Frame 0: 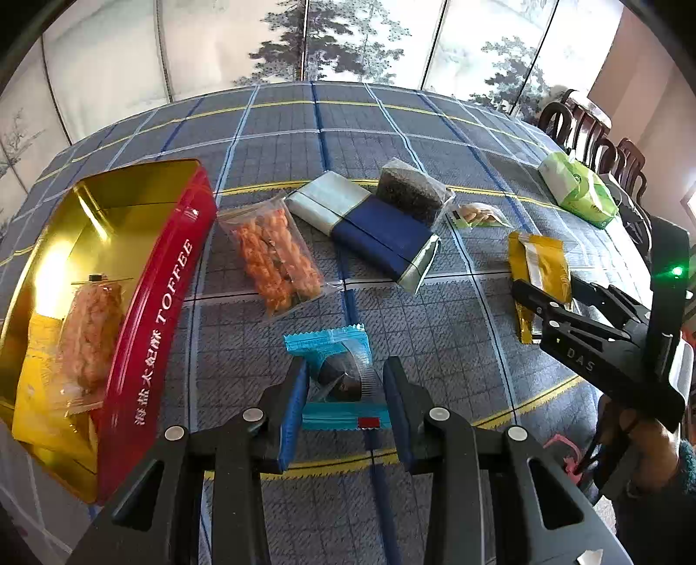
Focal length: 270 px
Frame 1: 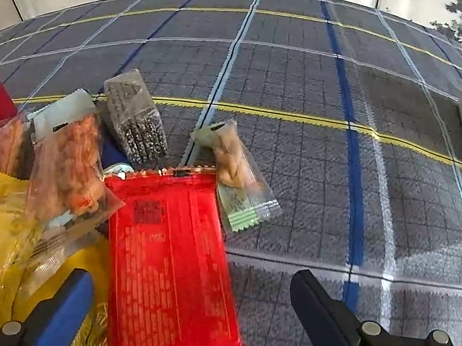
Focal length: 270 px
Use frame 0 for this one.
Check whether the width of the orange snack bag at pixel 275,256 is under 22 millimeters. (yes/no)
No

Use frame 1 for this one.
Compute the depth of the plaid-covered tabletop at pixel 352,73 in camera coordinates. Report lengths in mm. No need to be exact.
About 205 millimeters from the camera.

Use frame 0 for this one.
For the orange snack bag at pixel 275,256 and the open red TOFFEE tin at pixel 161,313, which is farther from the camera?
Farther: the orange snack bag

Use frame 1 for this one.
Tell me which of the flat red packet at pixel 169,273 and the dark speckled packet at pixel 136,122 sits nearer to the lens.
The closer one is the flat red packet.

